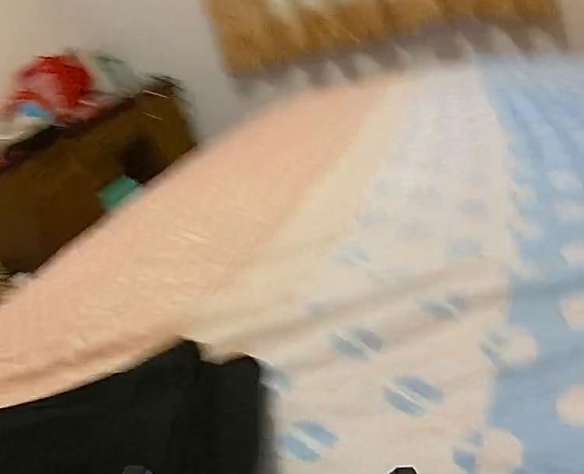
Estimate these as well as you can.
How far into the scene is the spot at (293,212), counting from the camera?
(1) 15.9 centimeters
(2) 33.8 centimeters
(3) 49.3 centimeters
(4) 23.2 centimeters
3
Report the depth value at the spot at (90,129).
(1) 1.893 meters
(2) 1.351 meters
1
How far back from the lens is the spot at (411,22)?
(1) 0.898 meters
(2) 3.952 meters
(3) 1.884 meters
3
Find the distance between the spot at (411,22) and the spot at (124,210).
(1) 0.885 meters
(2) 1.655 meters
2
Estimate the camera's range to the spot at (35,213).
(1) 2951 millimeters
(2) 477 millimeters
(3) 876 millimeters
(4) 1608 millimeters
4
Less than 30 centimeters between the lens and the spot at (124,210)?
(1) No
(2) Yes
1
